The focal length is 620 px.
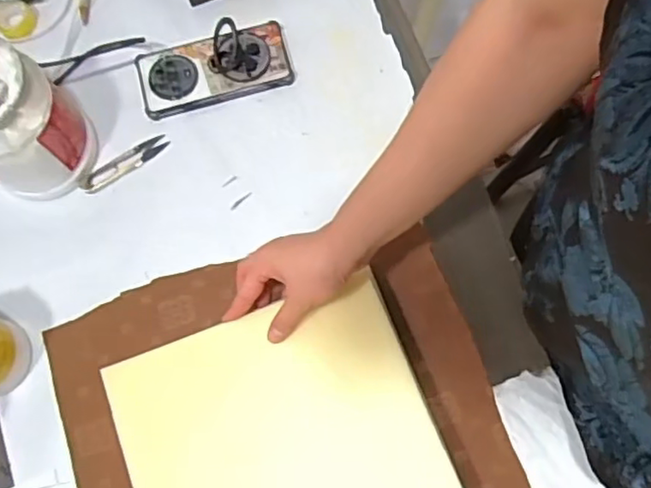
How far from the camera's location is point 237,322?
23.53 inches

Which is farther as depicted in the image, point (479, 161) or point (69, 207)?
point (69, 207)

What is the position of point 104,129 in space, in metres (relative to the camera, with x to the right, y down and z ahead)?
(-0.254, -0.131, 0.730)

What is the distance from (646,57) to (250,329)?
17.36 inches

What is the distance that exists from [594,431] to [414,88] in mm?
416

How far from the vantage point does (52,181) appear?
2.332 ft

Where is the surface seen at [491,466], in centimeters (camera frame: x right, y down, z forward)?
(16.4, 22.0, 59.7)

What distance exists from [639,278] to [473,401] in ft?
1.222

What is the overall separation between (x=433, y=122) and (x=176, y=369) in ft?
1.091

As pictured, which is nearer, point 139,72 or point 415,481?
point 415,481

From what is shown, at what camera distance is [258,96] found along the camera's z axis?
734 mm

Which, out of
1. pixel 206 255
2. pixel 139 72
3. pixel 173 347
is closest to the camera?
pixel 173 347

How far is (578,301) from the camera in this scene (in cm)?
39.4

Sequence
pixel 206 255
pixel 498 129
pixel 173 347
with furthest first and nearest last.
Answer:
pixel 206 255
pixel 173 347
pixel 498 129

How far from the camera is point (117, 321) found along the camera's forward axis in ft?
2.164

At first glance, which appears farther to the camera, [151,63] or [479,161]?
[151,63]

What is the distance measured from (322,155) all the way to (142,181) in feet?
0.669

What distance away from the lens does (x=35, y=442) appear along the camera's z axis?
2.069ft

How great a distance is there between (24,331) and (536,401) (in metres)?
0.537

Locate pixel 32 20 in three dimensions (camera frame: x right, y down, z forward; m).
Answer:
(-0.361, -0.276, 0.795)

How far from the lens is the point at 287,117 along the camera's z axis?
724 mm

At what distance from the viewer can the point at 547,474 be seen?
0.594m

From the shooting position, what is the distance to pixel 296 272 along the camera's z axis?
0.538 meters
